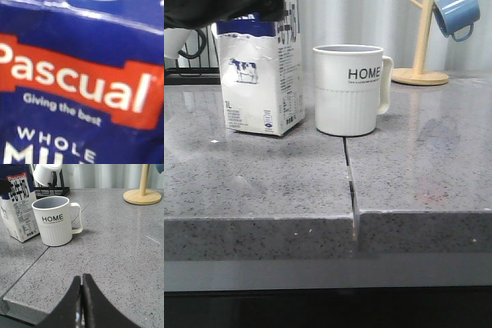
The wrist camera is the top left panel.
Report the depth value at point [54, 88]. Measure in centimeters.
Point [54, 88] sits about 8.1 cm away.
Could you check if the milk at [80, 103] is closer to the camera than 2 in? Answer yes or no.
No.
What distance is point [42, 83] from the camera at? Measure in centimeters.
Somewhere near 8.1 cm.
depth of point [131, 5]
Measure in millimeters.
Estimated at 75 mm.
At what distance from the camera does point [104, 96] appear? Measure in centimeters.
That's 7.9 cm.
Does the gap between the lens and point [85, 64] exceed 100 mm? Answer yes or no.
No.
